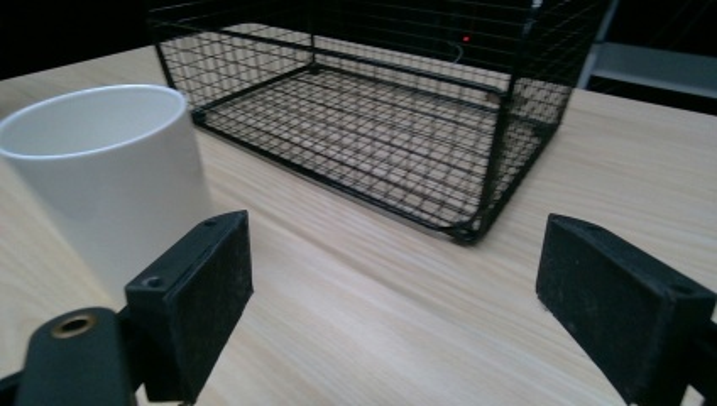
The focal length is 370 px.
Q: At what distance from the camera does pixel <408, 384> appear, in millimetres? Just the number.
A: 170
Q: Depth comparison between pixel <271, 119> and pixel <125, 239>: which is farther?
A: pixel <271, 119>
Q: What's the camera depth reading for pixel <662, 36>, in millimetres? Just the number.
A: 1568
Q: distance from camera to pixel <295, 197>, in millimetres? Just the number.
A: 282
